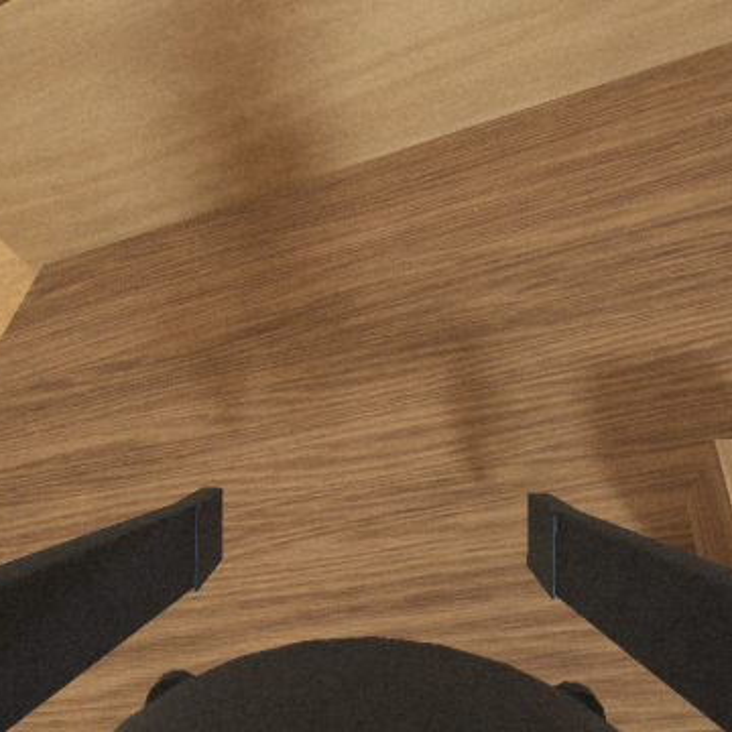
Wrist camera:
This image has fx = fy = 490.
Query: For this frame, decide whether the end effector is aligned with the surface at 586,407 to within 4 cm. Return a boolean.
Result: False
Query: What planar move lines the claw up with the surface at 663,367, no forward motion? A rough figure will do. Tell me briefly.
Result: You'd go 12 cm right and 5 cm up.
Query: How far does the TCP still need to travel forward to reach the level of the surface at 586,407? A rough figure will do. Tell me briefly.
Result: Something like 6 cm.
Query: What's the approach-axis offset to the surface at 663,367 from the fingertips? A rough figure will do. Tell me briefly.
Result: I'd say 6 cm.
